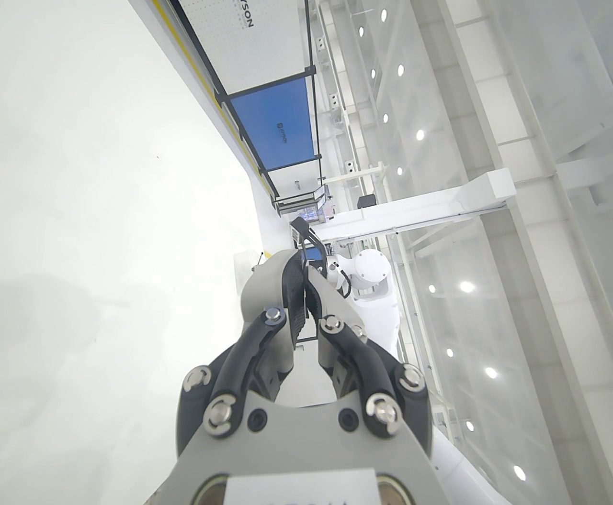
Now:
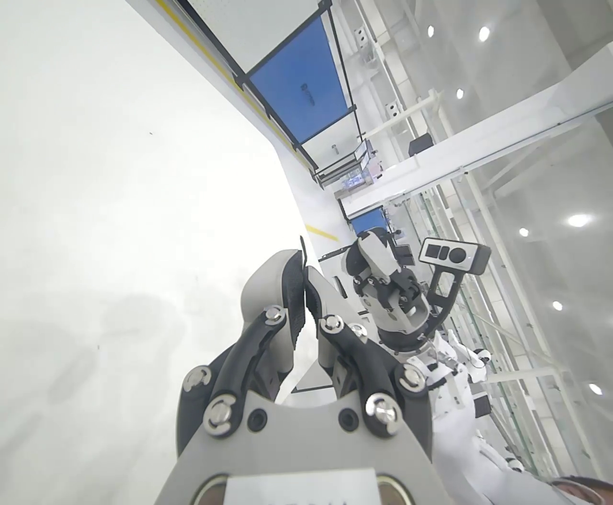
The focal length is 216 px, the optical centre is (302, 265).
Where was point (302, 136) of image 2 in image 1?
[270, 165]
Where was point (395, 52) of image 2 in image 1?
[358, 123]
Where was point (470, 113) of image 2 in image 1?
[405, 188]
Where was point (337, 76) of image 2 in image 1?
[309, 123]
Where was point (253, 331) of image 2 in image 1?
on the gripper
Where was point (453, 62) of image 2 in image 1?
[399, 145]
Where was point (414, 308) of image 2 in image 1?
hidden
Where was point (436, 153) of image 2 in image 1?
[377, 211]
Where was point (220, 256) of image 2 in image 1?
[197, 266]
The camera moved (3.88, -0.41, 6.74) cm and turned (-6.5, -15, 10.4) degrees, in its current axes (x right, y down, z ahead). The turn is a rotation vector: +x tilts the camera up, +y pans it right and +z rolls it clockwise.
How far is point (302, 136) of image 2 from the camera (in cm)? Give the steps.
Same point in image 1: (270, 165)
Lens distortion: small
Without the rotation = (270, 165) rotated by (6.5, 15, -10.4) degrees = (306, 138)
Disparity in x = 306 - 302 = 4 px, too small to triangulate
Estimated depth: about 322.2 cm
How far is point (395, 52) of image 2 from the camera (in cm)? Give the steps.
Same point in image 1: (358, 123)
Lens distortion: small
Without the rotation = (358, 123) rotated by (6.5, 15, -10.4) degrees = (397, 52)
Disparity in x = 397 - 395 = 2 px, too small to triangulate
Estimated depth: about 390.3 cm
